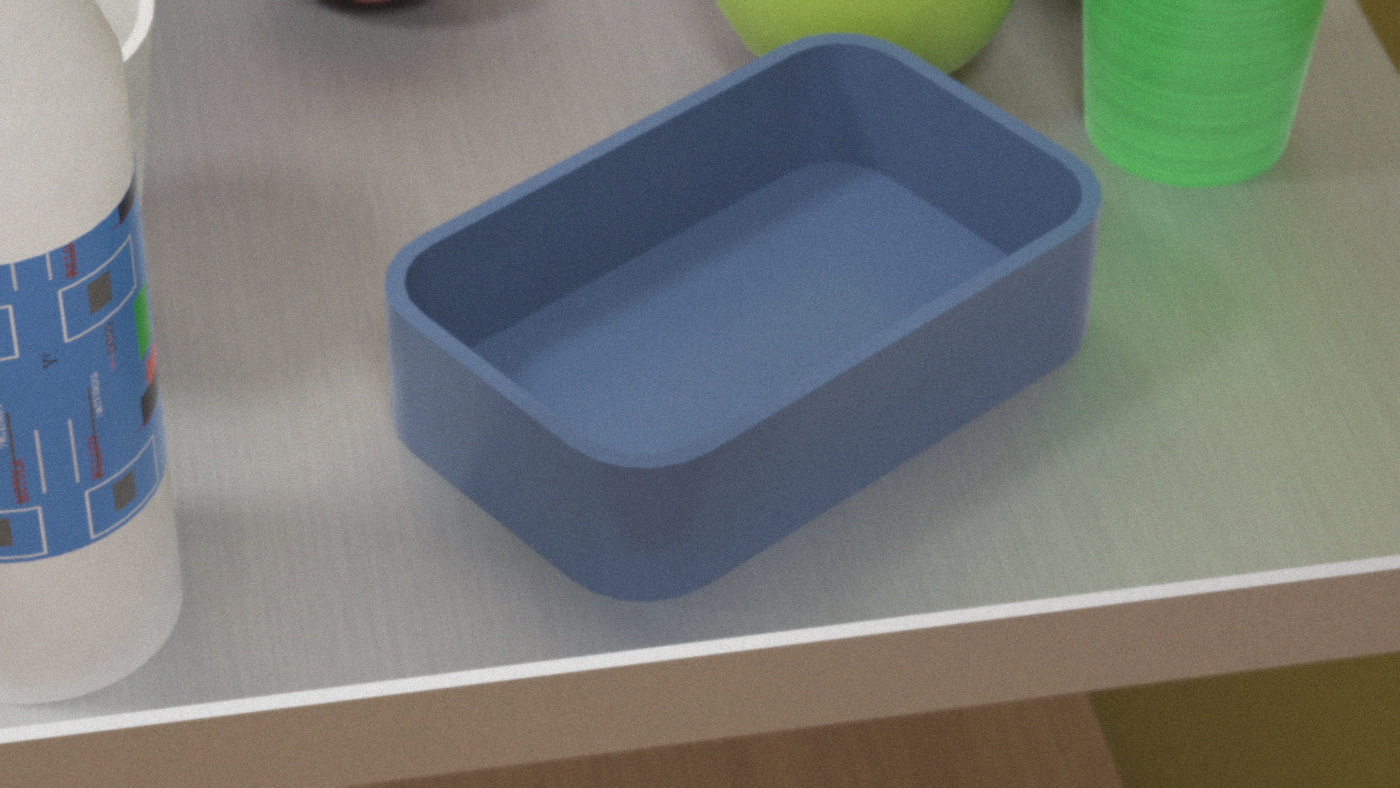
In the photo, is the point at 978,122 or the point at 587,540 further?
the point at 978,122

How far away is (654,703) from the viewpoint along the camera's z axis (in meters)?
0.761

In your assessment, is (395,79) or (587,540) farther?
(395,79)

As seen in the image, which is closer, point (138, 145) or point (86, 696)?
point (86, 696)

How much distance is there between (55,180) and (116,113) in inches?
0.75

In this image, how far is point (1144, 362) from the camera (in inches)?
32.47

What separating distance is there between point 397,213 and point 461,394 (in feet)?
0.350

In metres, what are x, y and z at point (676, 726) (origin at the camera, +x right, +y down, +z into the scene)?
(-0.005, 0.071, 0.766)

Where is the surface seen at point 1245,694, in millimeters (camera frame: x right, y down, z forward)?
(253, 139, 1658)

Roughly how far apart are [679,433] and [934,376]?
0.193 ft

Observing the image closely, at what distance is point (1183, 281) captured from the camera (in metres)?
0.847

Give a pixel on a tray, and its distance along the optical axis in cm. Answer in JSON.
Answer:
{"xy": [736, 308], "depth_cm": 83.3}

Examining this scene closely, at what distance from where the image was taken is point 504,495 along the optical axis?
30.45 inches

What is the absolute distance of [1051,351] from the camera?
0.817 metres

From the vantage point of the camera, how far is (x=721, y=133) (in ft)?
2.773

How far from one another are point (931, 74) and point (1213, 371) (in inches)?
3.81

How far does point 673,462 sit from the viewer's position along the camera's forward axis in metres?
0.739

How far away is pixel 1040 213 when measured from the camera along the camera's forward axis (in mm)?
833
